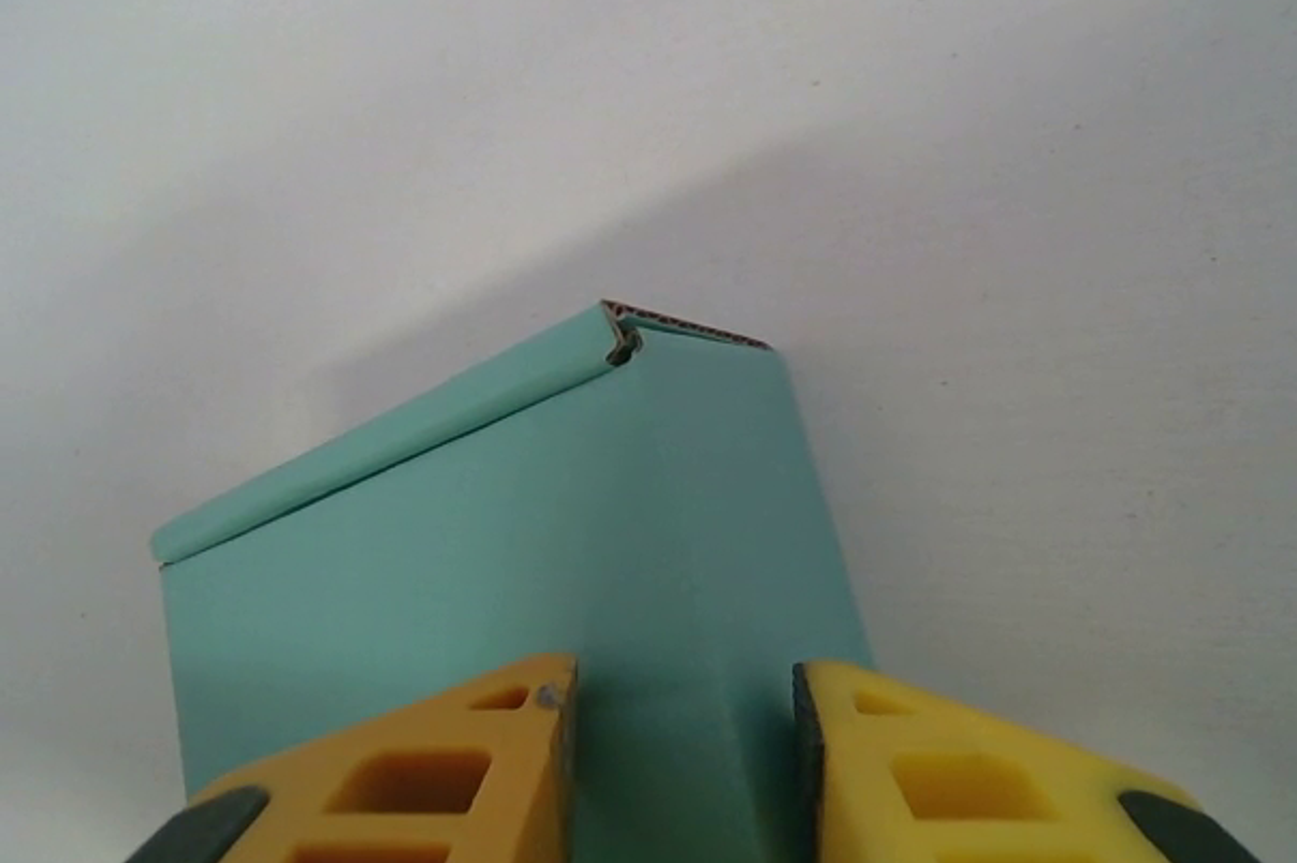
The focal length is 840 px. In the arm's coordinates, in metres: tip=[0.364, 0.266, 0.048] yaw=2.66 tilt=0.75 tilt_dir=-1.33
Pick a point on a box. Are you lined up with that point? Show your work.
Box: at (604, 496)
Where the gripper would land if it went straight down: (700, 712)
Offset right in the picture ~ -0.010 m
Offset up in the picture ~ 0.024 m
Picture right, in the arm's axes = (cos(yaw), sin(yaw)) = (cos(2.66), sin(2.66)) = (-0.886, 0.463)
Picture up, in the arm's axes = (-sin(yaw), cos(yaw)) = (-0.463, -0.886)
Move = offset right * picture right + offset up * picture up = -0.010 * (-0.886, 0.463) + 0.024 * (-0.463, -0.886) = (-0.002, -0.026) m
Goal = tip + move = (0.364, 0.266) + (-0.002, -0.026) = (0.362, 0.240) m
Length of the move = sqrt((-0.002)**2 + (-0.026)**2) = 0.026 m
Lined up (within 0.02 m)? 0.026 >= 0.02, so no
